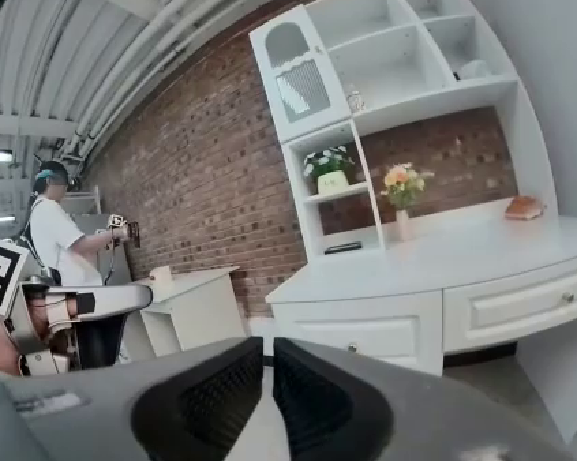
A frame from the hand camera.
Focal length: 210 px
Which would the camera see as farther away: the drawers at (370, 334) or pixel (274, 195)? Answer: Pixel (274, 195) is the more distant one.
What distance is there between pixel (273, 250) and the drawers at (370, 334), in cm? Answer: Around 88 centimeters, point to point.
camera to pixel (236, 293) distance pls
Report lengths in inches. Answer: Maybe 55 inches.
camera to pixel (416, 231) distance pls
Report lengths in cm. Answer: 87 centimeters.
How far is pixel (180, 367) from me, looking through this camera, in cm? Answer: Pixel (180, 367) sits about 6 centimeters away.
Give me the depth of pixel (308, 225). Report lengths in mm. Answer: I'd say 835 millimeters.
